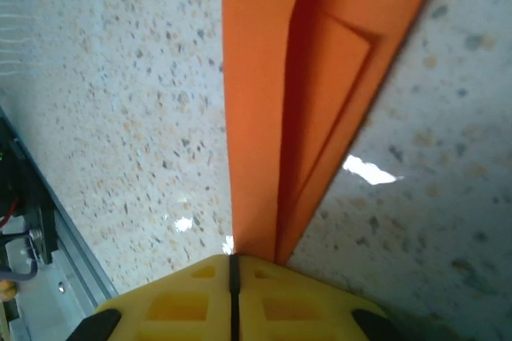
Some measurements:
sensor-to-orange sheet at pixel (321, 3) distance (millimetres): 61
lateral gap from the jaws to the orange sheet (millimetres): 15 to the right
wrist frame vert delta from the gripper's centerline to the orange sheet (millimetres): 68 up
